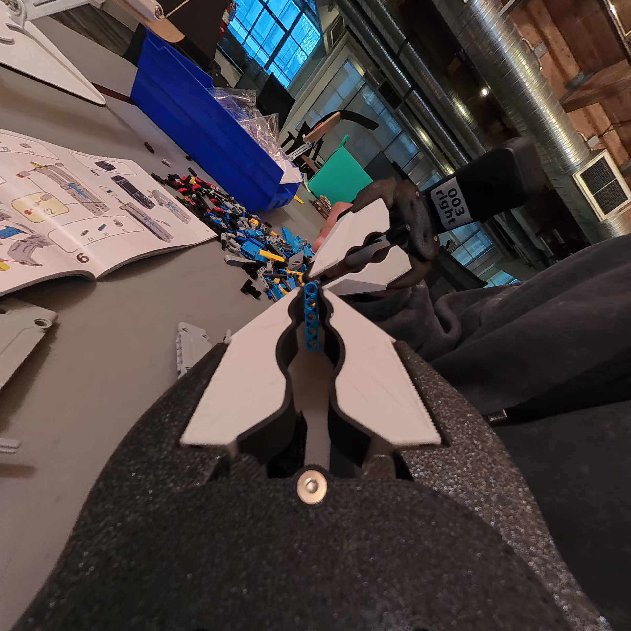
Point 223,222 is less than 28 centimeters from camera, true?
no
